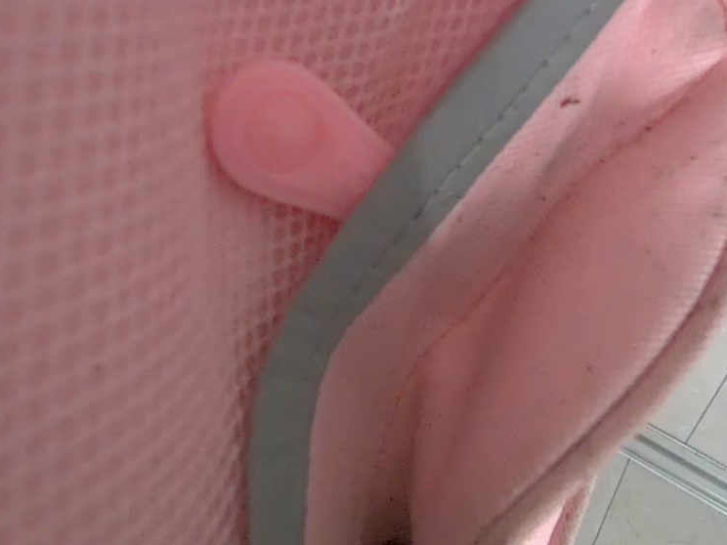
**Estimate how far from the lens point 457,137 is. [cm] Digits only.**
7.1

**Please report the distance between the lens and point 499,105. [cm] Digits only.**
7.0

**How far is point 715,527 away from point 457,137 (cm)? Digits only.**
79.0

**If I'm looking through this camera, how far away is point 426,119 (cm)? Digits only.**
7.2

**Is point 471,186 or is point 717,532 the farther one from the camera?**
point 717,532

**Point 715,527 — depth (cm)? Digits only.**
70.6

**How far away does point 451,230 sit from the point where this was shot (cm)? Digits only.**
7.7

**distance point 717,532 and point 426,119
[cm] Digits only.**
79.3

